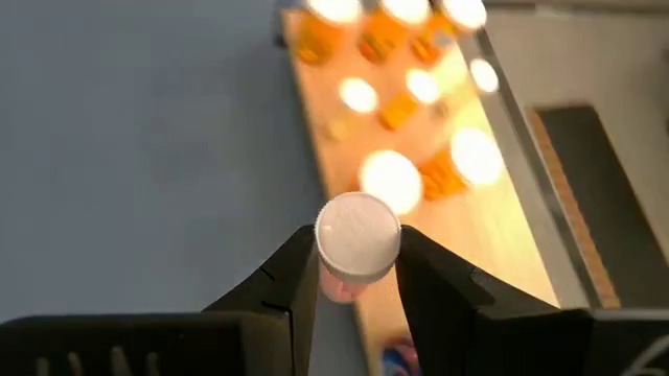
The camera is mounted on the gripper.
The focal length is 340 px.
I want to know how far the white cap near 358,235 is from the spot at 273,242. No need to be exact.
Best guess: 0.22 metres.
The white cap near 358,235 — depth? No need to be exact.
Close to 0.10 metres.
Measure the straight-line distance from the spot at 641,231 to the spot at 97,115. No need to be exact.
Somewhere around 2.18 metres.
delta depth the spot at 641,231 vs the spot at 273,242? No need to be exact.
About 1.32 metres.
From where this photo was taken, how far away is the spot at 663,263? No need to be exact.
It's 1.60 metres away.
does the spot at 152,160 sit closer to the lens than the spot at 486,299 does
no
